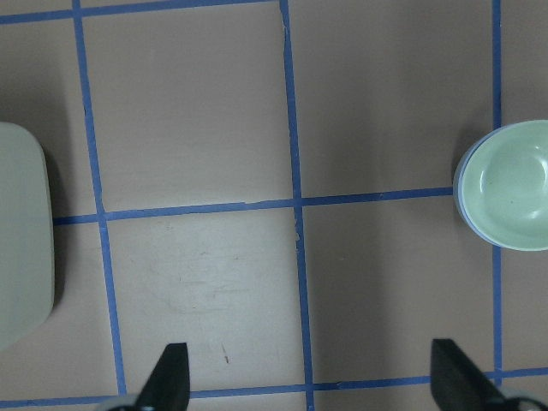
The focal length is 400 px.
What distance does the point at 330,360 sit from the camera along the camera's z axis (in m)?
0.517

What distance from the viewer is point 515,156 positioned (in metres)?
0.464

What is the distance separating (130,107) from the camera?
0.470 meters

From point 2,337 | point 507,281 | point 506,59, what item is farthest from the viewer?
point 507,281

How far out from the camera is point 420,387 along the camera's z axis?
0.522 m

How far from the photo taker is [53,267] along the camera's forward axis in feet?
1.578

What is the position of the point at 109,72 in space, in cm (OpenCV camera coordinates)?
(-19.9, -15.3, 46.4)

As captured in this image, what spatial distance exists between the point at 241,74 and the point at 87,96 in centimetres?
18.3

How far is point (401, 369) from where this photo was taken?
0.519 m

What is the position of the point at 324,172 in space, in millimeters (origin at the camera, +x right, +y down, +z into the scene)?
(53, -38, 481)

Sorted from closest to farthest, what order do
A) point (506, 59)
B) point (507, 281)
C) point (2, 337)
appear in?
point (2, 337), point (506, 59), point (507, 281)

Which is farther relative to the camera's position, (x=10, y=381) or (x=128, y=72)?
(x=10, y=381)

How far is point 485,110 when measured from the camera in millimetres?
469

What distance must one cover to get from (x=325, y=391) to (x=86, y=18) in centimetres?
53.9

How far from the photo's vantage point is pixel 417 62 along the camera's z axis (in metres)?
0.460

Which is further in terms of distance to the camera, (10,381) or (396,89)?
(10,381)

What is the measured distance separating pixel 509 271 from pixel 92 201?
1.718 feet

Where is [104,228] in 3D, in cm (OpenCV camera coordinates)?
(-21.7, 2.9, 49.3)

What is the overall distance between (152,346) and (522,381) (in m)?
0.483

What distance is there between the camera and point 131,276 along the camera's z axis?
0.502 m

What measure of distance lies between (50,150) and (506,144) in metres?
0.533

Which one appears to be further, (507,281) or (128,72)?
(507,281)

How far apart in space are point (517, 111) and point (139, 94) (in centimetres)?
44.4
